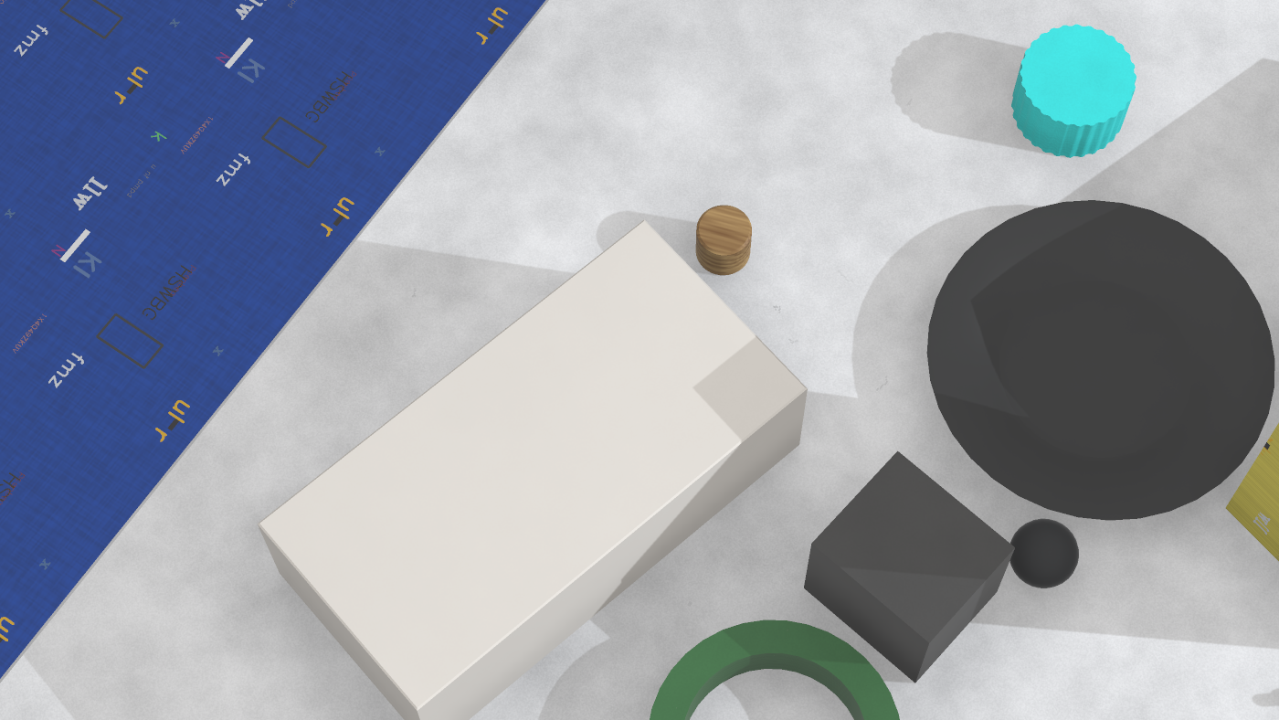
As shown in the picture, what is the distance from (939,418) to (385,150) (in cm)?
98.9

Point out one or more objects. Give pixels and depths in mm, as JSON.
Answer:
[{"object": "block", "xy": [906, 566], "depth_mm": 1024}, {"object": "plate", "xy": [1101, 360], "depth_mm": 1118}]

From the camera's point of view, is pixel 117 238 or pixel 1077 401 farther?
pixel 117 238

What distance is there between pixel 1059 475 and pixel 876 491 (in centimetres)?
10.0

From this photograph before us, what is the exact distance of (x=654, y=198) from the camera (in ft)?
3.788

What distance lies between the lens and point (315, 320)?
1133 millimetres

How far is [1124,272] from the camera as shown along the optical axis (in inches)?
44.55

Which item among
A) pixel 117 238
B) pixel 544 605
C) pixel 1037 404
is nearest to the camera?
pixel 544 605

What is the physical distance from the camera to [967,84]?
1.176m

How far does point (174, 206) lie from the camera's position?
200.6 cm

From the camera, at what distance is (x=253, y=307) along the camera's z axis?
6.469ft

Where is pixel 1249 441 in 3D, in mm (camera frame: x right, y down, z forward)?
(262, 35, 1089)

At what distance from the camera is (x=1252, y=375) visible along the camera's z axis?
1103mm

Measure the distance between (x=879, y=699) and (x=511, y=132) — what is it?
318mm

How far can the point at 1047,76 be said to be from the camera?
114.3 cm

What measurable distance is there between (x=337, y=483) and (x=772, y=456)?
0.621 ft

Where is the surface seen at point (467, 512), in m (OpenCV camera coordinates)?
(-0.070, 0.062, 1.026)

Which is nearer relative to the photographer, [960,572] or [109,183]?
[960,572]
